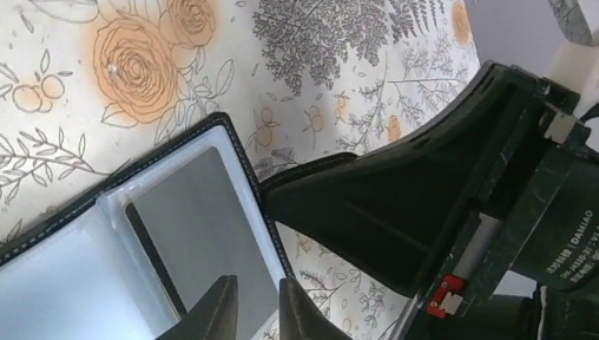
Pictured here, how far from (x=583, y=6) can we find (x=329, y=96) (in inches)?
5.80

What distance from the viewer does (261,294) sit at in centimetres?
23.4

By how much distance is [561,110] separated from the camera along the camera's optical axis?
19.0 centimetres

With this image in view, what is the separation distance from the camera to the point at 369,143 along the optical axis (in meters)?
0.344

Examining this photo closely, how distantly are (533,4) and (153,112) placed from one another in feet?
1.518

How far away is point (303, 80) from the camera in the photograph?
29.2 cm

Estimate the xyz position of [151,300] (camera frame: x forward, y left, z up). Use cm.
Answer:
(19.4, 5.9, -5.2)

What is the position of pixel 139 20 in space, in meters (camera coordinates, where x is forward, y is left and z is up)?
(0.207, 0.065, 0.060)

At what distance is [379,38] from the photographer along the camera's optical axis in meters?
0.364

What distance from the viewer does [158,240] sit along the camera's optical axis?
0.193m

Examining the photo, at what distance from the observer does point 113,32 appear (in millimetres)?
196

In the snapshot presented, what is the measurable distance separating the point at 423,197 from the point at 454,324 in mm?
188

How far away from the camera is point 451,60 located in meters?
0.465

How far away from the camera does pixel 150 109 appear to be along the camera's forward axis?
20.7 cm

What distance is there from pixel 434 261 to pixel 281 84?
4.82 inches

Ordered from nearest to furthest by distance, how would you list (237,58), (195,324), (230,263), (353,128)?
(195,324) → (230,263) → (237,58) → (353,128)

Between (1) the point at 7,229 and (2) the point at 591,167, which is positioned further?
(2) the point at 591,167

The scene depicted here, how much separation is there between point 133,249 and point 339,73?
0.181m

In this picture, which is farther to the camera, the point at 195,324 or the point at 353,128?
the point at 353,128

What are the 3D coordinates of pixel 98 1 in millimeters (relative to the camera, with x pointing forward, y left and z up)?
(193, 76, 63)

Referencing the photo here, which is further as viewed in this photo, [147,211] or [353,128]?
[353,128]

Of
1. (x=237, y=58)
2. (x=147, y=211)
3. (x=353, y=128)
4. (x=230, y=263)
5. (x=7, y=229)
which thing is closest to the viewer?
(x=7, y=229)

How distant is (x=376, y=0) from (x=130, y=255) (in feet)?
0.847
